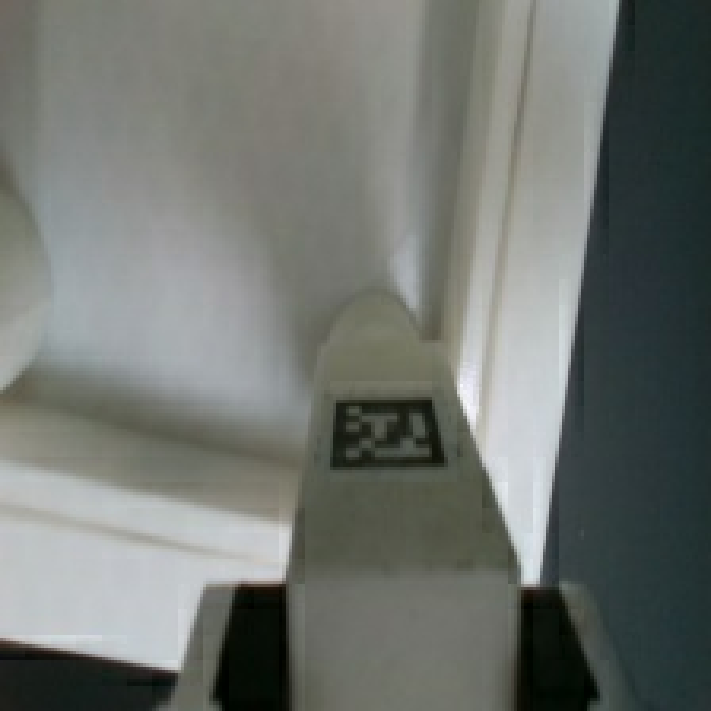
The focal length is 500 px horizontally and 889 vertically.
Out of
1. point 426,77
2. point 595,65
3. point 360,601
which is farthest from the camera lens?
point 426,77

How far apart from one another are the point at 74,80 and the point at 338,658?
124 millimetres

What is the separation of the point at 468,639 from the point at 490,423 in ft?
0.233

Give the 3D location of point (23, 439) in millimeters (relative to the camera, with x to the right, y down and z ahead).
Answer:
(-92, 14, 138)

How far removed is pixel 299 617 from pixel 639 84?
0.468 feet

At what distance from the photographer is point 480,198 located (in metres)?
0.126

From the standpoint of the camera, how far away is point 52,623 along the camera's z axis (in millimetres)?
132

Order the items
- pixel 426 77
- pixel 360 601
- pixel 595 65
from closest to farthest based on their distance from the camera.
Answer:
1. pixel 360 601
2. pixel 595 65
3. pixel 426 77

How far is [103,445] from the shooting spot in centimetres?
14.3

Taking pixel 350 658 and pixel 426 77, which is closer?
pixel 350 658

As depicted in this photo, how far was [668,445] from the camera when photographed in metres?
0.169

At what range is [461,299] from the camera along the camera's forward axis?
0.132m

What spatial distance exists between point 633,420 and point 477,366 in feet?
0.230

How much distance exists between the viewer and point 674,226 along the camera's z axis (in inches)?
6.27

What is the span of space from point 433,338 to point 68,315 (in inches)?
4.26

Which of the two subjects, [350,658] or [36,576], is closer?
[350,658]

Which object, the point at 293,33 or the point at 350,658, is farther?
the point at 293,33

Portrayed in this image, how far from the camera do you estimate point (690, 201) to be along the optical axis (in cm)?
15.8

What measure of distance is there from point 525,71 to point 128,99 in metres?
0.107

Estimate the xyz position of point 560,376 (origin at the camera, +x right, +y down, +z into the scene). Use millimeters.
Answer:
(53, 4, 133)

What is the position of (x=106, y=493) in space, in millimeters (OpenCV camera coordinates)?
(-66, 21, 131)

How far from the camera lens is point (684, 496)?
0.564 ft

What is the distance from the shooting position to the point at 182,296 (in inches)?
5.85
